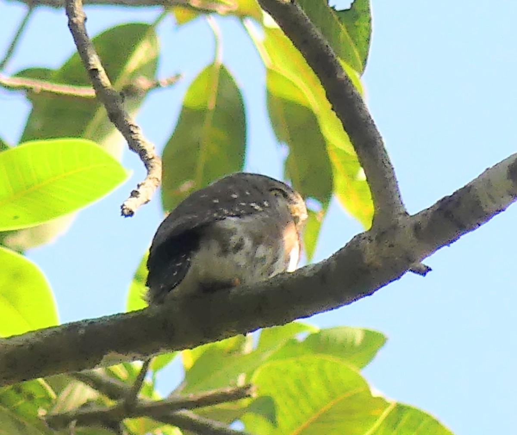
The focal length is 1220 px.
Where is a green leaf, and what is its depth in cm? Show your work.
Location: (326, 124)
Opposite edges: (269, 20), (366, 225)
Apparent size = sqrt((366 - 269)**2 + (225 - 20)**2) = 227 px
True size ~ 15.9 cm
Distance from the camera = focal length * true size / apparent size = 1220 * 15.9 / 227 = 85.5 cm
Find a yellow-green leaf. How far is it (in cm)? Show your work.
Location: (205, 136)
Opposite edges: (170, 209), (229, 72)
Apparent size = sqrt((229 - 170)**2 + (209 - 72)**2) = 149 px
True size ~ 11.3 cm
Distance from the camera = focal length * true size / apparent size = 1220 * 11.3 / 149 = 92.5 cm
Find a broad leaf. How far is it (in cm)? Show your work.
Location: (87, 113)
Opposite edges: (8, 245), (134, 23)
Apparent size = sqrt((134 - 8)**2 + (245 - 23)**2) = 255 px
True size ~ 18.6 cm
Distance from the camera = focal length * true size / apparent size = 1220 * 18.6 / 255 = 89.0 cm
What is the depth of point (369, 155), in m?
0.581
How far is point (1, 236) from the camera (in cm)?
82.3
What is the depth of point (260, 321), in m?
0.592
